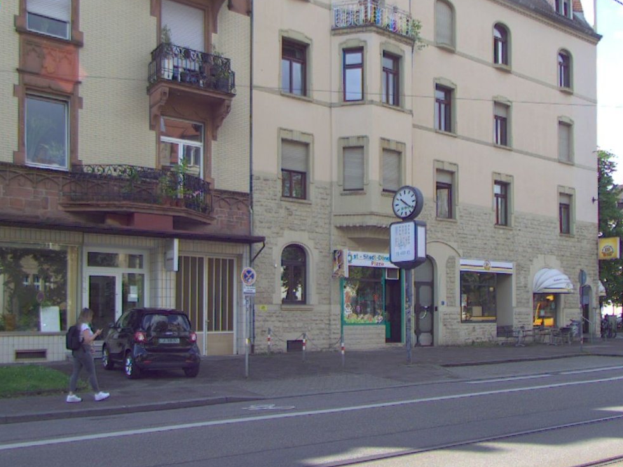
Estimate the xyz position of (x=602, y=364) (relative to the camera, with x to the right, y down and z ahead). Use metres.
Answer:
(9.00, 3.92, 19.62)

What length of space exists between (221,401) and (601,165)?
45.7m

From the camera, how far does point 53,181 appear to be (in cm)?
1688

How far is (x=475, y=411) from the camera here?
9.43m

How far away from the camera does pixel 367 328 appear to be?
76.1 ft

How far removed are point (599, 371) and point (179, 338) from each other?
1123 centimetres

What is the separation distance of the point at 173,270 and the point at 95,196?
3.21 metres

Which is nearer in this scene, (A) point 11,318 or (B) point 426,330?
(A) point 11,318

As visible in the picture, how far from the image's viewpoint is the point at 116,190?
1787cm

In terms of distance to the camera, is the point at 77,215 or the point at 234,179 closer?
the point at 77,215

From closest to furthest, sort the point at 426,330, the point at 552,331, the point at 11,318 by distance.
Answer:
1. the point at 11,318
2. the point at 426,330
3. the point at 552,331

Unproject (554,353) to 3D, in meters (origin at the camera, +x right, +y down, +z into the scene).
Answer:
(8.81, 4.21, 22.96)

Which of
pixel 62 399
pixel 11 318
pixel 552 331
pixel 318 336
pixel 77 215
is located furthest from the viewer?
pixel 552 331

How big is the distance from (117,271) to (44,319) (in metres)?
2.58

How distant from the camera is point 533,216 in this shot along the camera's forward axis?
30.4 meters

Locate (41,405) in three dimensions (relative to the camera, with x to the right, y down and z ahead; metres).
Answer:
(-4.42, 2.69, 9.85)

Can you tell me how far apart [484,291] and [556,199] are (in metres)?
6.41

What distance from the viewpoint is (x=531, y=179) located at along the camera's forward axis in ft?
100

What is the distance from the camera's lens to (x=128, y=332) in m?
13.6

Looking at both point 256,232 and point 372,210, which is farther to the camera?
point 372,210

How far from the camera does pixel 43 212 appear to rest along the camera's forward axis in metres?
16.6

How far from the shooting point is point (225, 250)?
66.5 feet

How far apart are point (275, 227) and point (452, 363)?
719 centimetres
